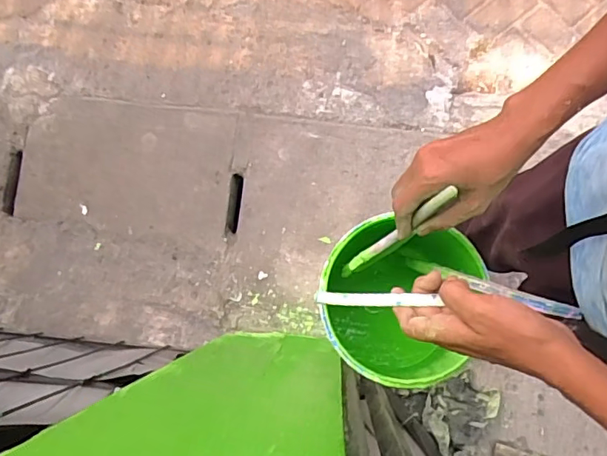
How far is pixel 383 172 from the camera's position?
1307 mm

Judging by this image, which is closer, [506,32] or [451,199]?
[451,199]

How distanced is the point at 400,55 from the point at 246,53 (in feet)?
1.456

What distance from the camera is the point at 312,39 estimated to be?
1459 mm

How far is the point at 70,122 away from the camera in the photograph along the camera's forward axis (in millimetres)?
1403

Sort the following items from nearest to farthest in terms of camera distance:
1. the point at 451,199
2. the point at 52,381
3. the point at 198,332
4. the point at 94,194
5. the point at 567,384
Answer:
the point at 567,384, the point at 451,199, the point at 52,381, the point at 198,332, the point at 94,194

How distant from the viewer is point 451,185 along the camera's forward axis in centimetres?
42.3

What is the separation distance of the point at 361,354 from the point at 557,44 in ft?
4.062

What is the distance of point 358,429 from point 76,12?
1.489 metres

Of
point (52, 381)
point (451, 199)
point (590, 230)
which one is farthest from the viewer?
point (52, 381)

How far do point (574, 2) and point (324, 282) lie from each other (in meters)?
1.415

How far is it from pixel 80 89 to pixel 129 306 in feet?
2.079

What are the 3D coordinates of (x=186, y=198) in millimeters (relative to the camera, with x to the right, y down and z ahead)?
(-311, -78, 1352)

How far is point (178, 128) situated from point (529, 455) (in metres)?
1.195

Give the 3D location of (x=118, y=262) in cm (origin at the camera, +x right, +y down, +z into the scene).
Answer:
(-48.1, 9.0, 131.9)

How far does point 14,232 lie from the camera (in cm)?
134.6

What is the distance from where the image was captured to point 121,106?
1.396 meters

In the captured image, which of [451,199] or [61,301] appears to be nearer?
[451,199]

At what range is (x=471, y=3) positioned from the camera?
4.880ft

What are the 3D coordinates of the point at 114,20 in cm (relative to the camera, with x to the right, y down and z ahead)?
(-57.1, -62.6, 152.8)

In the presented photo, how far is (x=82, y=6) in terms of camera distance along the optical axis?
1.547 metres

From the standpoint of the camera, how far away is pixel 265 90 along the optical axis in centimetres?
139.9

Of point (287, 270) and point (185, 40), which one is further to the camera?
point (185, 40)
